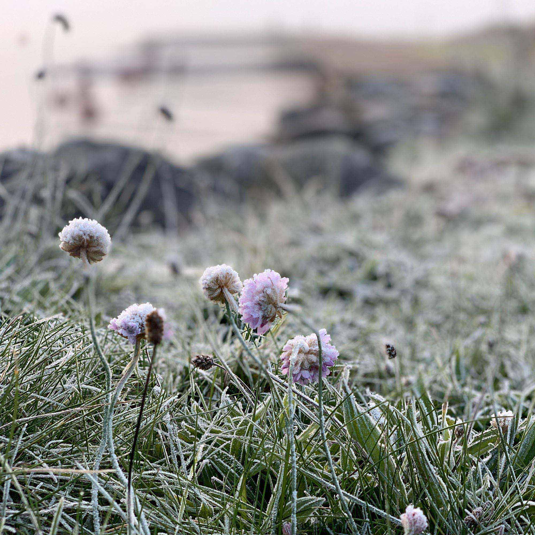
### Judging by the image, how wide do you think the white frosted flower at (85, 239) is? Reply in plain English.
In reality, the white frosted flower at (85, 239) is 1.9 cm wide.

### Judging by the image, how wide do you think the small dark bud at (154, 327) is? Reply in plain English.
In reality, the small dark bud at (154, 327) is 0.6 cm wide.

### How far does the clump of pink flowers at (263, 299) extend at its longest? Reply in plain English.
The longest visible dimension of the clump of pink flowers at (263, 299) is 2.3 cm.

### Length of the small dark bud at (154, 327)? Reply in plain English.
The object referred to as the small dark bud at (154, 327) is roughly 1.2 cm long.

